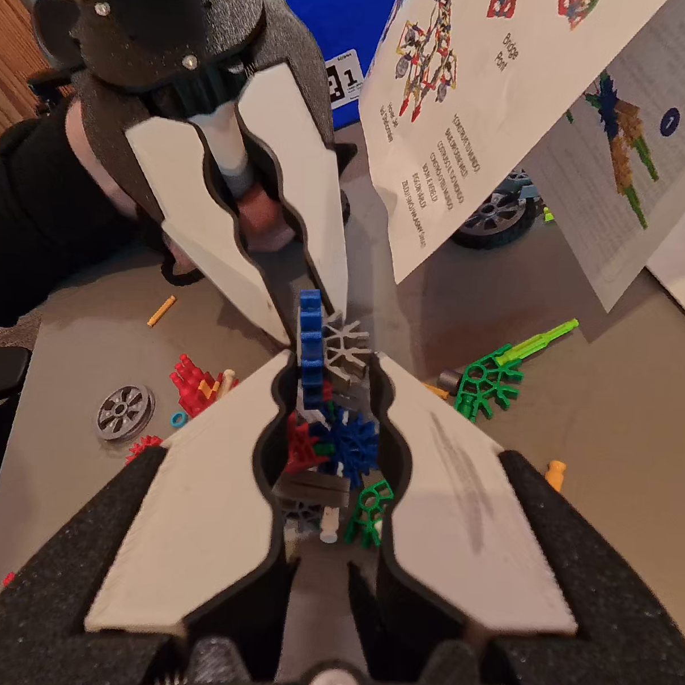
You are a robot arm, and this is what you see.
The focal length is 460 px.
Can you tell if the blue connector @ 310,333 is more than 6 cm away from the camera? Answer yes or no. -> yes
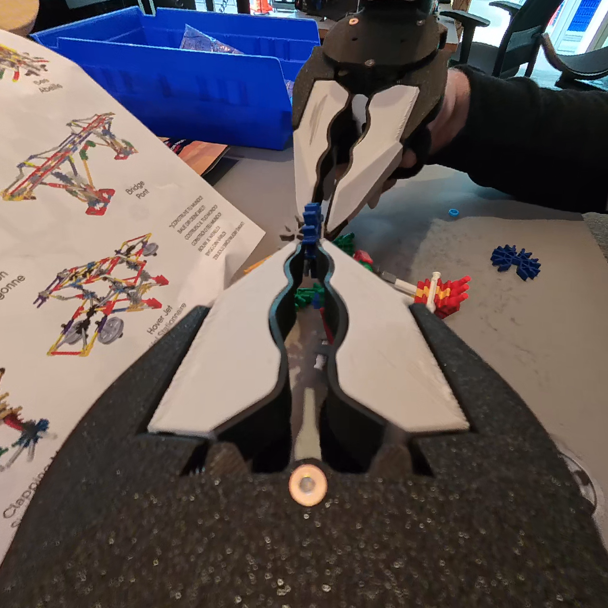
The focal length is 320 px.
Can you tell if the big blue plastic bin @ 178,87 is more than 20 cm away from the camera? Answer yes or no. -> yes
